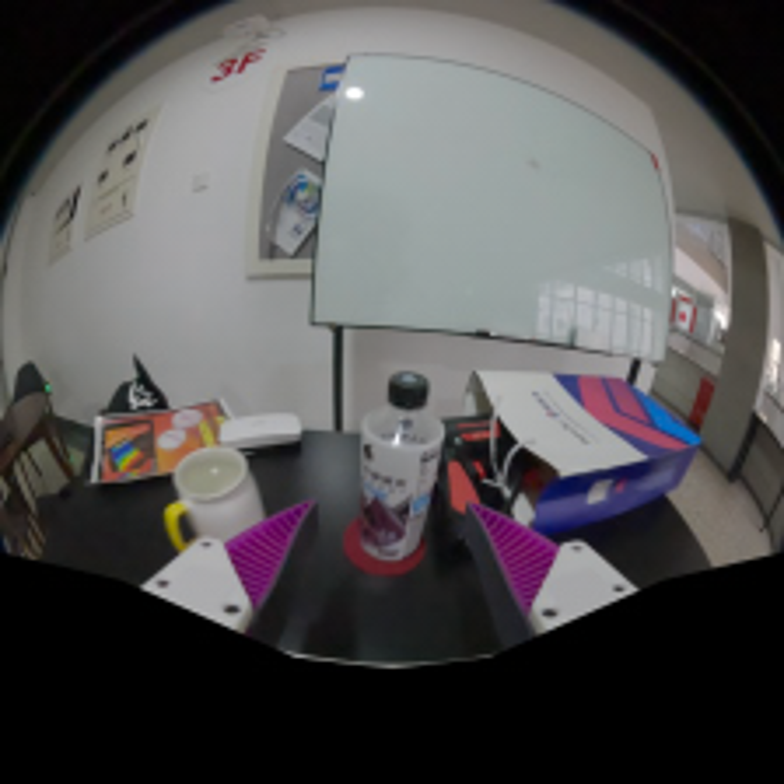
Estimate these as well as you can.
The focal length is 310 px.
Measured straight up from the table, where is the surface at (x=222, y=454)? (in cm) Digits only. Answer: 8.0
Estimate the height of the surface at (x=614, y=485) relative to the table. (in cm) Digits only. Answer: 5.8
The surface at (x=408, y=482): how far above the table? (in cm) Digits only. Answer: 11.9
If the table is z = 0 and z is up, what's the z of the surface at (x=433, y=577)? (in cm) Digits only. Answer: 0.0
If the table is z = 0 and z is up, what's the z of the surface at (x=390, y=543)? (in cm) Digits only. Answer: 3.6
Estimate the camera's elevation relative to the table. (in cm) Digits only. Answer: 27.5
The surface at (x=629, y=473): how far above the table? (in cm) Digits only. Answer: 7.2
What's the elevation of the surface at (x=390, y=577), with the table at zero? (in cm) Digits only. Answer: 0.0
